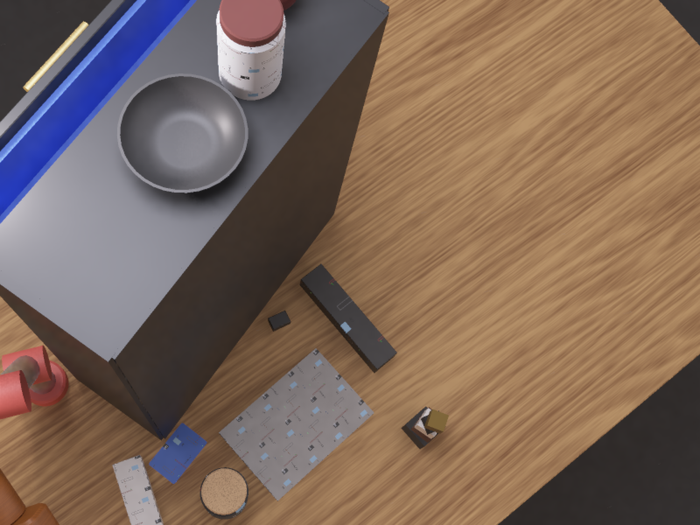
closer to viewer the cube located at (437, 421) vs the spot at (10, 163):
The spot at (10, 163)
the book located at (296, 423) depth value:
5.4ft
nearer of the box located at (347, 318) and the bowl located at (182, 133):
The bowl
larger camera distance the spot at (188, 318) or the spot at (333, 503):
The spot at (333, 503)
